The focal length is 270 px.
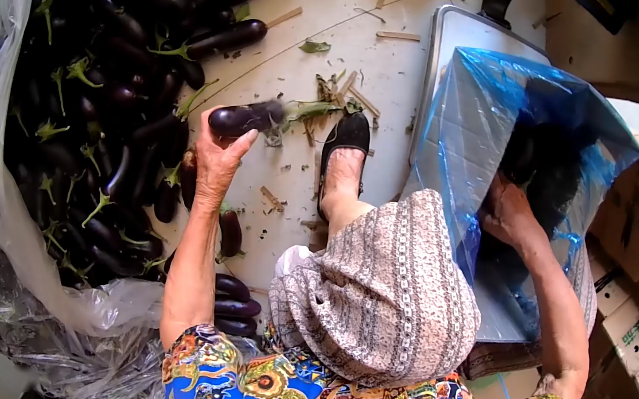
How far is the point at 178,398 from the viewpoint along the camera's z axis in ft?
0.60

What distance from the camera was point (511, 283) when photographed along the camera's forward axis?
1.245ft

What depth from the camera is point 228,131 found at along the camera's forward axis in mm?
359

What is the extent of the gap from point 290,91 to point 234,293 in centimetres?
55.5

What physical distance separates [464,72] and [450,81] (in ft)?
0.08

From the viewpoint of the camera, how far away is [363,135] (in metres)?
0.54

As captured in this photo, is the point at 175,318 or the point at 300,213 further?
the point at 300,213

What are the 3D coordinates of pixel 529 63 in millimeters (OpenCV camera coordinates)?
(240, -155, 210)

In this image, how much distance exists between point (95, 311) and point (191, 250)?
0.38 meters

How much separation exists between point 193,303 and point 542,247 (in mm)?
476

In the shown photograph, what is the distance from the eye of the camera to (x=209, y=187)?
14.27 inches

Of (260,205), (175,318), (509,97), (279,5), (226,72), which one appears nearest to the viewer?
(509,97)

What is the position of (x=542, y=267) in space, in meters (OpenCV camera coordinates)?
(0.274, 0.080, 0.240)

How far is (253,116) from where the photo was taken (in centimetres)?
37.1

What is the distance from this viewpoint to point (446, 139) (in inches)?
10.83

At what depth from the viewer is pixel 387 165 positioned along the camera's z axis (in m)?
0.58

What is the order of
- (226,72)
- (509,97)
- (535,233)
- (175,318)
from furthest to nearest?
(226,72) → (175,318) → (535,233) → (509,97)

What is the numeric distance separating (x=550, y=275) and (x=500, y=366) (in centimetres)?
21.7

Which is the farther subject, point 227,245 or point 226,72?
point 227,245

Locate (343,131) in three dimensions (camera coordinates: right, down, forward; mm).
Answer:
(49, -134, 523)

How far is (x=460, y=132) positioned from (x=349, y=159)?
26.6cm

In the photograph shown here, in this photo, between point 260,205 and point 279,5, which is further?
point 260,205

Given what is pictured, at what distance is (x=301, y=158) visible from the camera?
58.2 centimetres
